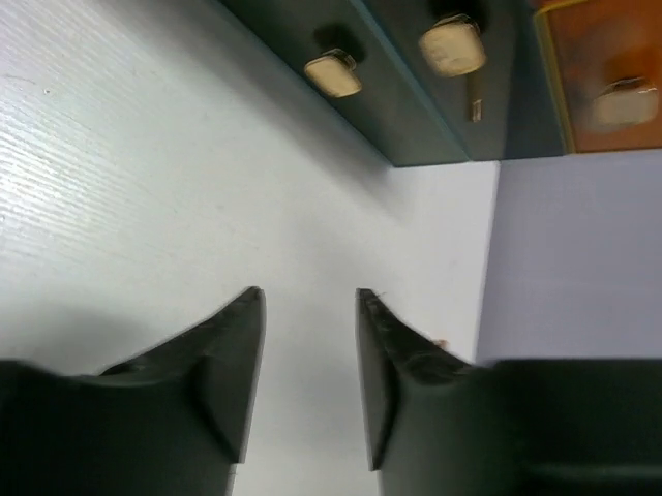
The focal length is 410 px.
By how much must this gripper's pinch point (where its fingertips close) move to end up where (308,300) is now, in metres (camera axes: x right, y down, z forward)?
(-0.006, 0.022, 0.174)

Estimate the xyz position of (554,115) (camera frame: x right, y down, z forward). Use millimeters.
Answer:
(157, -93, 273)

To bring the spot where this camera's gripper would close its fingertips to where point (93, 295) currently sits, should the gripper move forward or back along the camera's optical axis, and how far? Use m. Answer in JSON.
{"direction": "forward", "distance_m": 0.042}

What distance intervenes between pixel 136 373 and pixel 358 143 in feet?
1.083

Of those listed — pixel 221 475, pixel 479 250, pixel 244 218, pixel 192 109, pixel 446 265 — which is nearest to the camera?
pixel 221 475

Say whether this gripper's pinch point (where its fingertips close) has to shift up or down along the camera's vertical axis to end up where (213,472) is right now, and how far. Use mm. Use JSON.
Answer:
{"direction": "down", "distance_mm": 29}

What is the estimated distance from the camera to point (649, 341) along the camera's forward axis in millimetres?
615

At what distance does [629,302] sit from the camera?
25.38 inches

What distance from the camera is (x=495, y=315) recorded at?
2.451 feet

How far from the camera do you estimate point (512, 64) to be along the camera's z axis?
236mm

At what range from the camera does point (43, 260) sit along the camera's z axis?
175 millimetres

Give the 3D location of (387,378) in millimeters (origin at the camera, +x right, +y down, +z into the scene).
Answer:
(12, 23, 73)

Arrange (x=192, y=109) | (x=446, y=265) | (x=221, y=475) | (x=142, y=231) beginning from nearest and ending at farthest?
(x=221, y=475)
(x=142, y=231)
(x=192, y=109)
(x=446, y=265)

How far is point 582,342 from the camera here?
0.660 meters

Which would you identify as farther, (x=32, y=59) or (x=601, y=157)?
(x=601, y=157)

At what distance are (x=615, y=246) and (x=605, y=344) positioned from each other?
0.168m

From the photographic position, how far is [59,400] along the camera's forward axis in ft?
0.130

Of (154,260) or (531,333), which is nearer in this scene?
(154,260)

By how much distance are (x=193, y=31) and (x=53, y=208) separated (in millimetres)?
127

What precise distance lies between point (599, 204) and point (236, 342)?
0.807 metres

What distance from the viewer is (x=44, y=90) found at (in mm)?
173

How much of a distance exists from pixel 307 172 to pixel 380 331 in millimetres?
233

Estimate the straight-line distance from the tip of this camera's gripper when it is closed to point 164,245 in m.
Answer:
0.110

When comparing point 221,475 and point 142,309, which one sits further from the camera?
point 142,309

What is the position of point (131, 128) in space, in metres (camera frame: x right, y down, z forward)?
(-0.097, -0.062, 0.204)

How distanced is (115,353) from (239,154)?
13.8 cm

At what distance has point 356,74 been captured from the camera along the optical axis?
0.895ft
